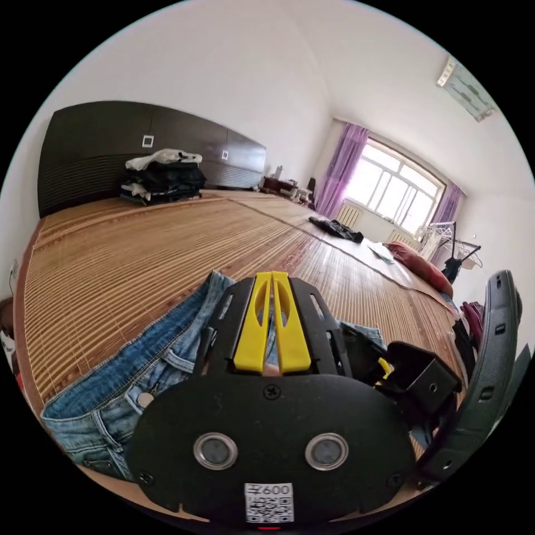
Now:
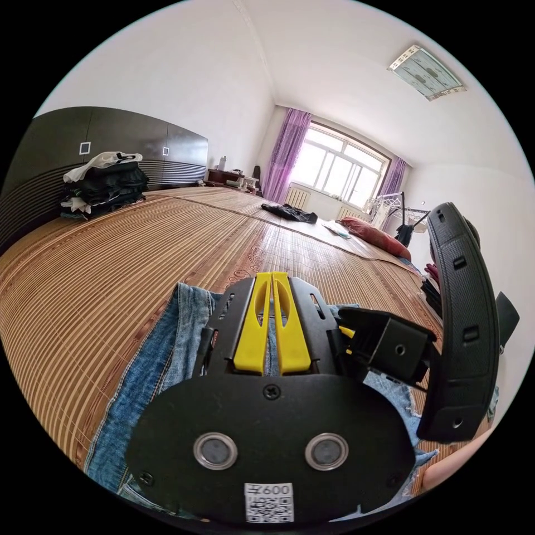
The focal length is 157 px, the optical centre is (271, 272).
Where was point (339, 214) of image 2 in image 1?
[389, 238]
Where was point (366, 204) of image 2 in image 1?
[418, 231]
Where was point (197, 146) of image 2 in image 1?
[255, 153]
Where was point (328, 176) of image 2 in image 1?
[382, 196]
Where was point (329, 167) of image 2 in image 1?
[384, 187]
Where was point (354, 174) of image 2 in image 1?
[409, 197]
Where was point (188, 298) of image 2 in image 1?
[218, 284]
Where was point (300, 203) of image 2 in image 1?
[351, 221]
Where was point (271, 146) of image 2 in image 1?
[328, 161]
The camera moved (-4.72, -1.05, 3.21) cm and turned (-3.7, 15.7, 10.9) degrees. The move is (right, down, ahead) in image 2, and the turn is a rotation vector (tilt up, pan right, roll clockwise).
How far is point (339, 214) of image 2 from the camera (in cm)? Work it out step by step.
In image 1: (389, 238)
Lens distortion: too large to triangulate
Depth: about 476.2 cm
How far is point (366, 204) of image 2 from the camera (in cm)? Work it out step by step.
In image 1: (418, 231)
Lens distortion: too large to triangulate
Depth: about 438.4 cm
